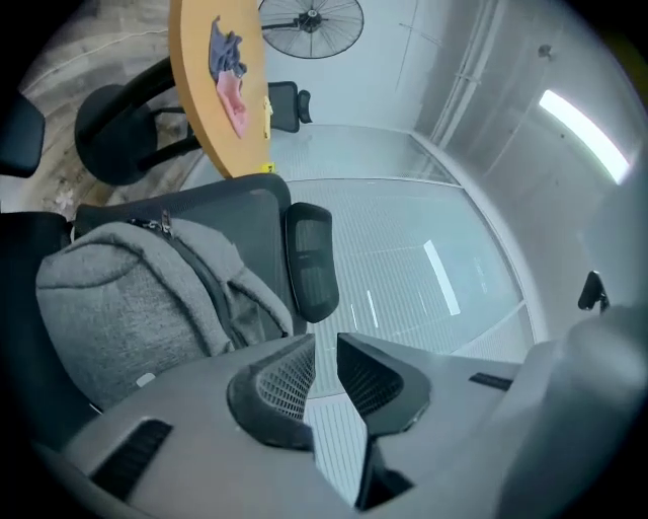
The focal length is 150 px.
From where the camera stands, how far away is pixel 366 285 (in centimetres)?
63.4

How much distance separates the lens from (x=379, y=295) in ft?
2.036

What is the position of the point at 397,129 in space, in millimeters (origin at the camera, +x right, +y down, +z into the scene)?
(922, -1644, 1490)

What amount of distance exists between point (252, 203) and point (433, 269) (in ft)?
2.814

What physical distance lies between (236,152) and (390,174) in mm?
1044

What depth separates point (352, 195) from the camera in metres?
0.856

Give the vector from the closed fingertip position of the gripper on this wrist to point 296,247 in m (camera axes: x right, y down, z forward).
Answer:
(-0.090, -0.084, 0.323)

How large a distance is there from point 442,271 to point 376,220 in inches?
18.23

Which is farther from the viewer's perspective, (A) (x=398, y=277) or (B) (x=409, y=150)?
(B) (x=409, y=150)

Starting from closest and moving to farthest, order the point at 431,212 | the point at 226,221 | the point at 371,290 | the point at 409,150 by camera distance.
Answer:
the point at 226,221
the point at 371,290
the point at 431,212
the point at 409,150

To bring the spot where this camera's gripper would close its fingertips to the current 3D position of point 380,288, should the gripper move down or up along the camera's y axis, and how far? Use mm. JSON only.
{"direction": "down", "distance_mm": 77}

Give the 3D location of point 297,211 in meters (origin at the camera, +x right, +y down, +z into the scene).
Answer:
(-0.075, -0.128, 0.400)

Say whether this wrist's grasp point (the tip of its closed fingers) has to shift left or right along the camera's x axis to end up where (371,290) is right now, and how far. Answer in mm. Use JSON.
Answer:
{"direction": "right", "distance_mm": 188}

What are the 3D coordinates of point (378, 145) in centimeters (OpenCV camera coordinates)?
(51.2, -108.6, 122.8)

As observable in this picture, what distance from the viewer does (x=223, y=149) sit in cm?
27.1

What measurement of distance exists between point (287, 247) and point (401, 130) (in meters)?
2.243

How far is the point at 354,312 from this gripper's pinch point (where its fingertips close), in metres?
0.509

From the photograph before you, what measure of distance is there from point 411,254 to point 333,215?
454 millimetres

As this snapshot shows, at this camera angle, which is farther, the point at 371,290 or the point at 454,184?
the point at 454,184

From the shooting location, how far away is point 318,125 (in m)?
1.314

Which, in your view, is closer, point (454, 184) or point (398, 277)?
point (398, 277)

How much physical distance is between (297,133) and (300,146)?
0.962 feet

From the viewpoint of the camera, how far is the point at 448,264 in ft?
2.396

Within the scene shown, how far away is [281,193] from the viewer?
1.288 ft

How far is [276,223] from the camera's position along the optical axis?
393mm

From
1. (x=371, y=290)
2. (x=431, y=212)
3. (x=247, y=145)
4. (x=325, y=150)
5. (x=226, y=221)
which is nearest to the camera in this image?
(x=226, y=221)

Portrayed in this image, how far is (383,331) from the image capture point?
0.555 metres
